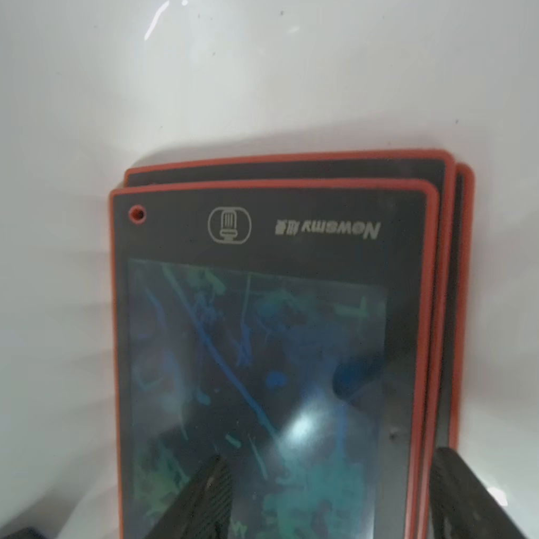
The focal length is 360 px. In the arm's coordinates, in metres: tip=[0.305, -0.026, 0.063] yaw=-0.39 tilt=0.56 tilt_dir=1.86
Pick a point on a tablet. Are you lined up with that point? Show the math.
Tablet: at (273, 280)
Spot straight below the gripper: (318, 433)
Gap right in the image ≈ -0.015 m
Gap up in the image ≈ 0.045 m
Image right, in the arm's axes = (cos(yaw), sin(yaw)) = (cos(-0.39), sin(-0.39)) = (0.925, -0.380)
Image up, in the arm's axes = (-sin(yaw), cos(yaw)) = (0.380, 0.925)
Move = gap right × image right + gap up × image up = -0.015 × (0.925, -0.380) + 0.045 × (0.380, 0.925) = (0.003, 0.047) m
Goal = tip + move = (0.305, -0.026) + (0.003, 0.047) = (0.308, 0.021) m
Length of the move = √(0.003² + 0.047²) = 0.047 m
Lined up (within 0.02 m)? 0.047 ≥ 0.02, so no
